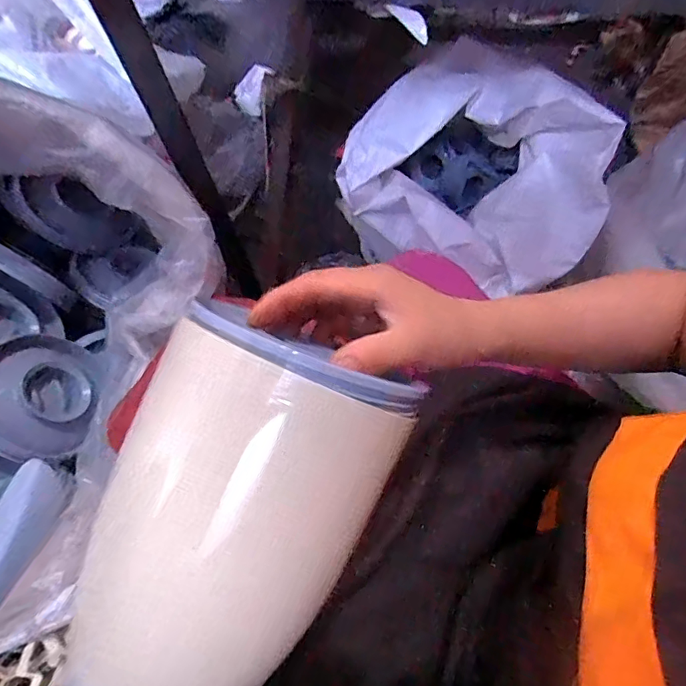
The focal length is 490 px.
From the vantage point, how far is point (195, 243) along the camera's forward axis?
0.567m

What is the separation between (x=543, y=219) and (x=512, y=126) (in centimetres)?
13.1

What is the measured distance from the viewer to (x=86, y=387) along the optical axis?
594 millimetres

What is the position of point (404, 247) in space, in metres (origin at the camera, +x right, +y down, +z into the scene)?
(0.095, -0.140, 0.704)

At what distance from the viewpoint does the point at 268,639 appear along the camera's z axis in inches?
11.25

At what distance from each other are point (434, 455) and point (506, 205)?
0.398 metres

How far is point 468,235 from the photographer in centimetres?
65.9

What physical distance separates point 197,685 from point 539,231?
0.628 m

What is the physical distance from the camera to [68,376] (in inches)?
23.33

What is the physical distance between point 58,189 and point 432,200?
46.2 cm

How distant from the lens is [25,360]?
586mm

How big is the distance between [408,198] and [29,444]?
51.3 centimetres

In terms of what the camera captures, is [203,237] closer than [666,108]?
Yes

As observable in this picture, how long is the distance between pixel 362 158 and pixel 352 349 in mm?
458

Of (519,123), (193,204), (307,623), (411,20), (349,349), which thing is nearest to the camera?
(349,349)

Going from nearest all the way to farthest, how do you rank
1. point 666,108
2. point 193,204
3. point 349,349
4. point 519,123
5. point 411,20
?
point 349,349 → point 411,20 → point 193,204 → point 519,123 → point 666,108

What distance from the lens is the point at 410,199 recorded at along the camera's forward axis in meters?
0.655

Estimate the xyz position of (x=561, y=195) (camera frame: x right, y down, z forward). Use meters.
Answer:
(0.304, -0.205, 0.638)

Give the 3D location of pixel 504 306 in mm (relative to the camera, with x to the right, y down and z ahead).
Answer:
(115, -26, 331)

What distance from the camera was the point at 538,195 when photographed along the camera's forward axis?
2.121 ft

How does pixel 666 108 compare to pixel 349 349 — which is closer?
pixel 349 349

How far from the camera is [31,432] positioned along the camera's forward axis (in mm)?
550

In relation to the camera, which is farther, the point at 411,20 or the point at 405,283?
the point at 411,20
